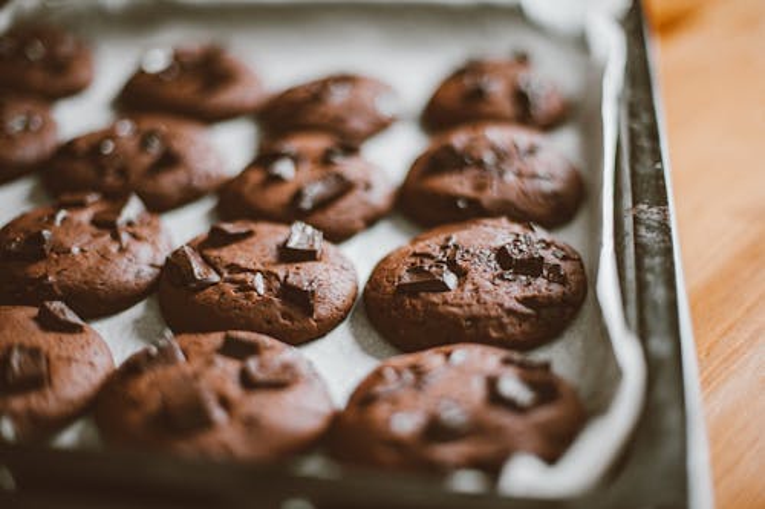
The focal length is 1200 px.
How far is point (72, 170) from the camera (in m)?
0.48
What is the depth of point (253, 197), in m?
0.46
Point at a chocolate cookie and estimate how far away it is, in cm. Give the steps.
Position in the image: (458, 411)
Edge pixels: (338, 421), (580, 402)
Size in the image = √((580 - 338)² + (421 - 402)²) = 243 px
True size ≈ 7.2 cm
Depth = focal length × true size / size in the image = 1200 × 7.2 / 243 = 35.6 cm
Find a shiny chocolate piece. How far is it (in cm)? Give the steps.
Position in the image: (322, 191)
Edge pixels: (296, 204), (348, 179)
Size in the image = √((348 - 296)² + (204 - 179)²) = 58 px
True size ≈ 2.2 cm
Depth = focal length × true size / size in the image = 1200 × 2.2 / 58 = 45.5 cm
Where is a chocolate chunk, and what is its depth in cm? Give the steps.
Position in the image: (519, 392)
Edge pixels: (488, 389), (556, 393)
Size in the image = √((556 - 488)² + (393 - 389)²) = 68 px
True size ≈ 2.0 cm
Depth = focal length × true size / size in the image = 1200 × 2.0 / 68 = 35.3 cm
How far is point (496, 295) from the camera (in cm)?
40.2
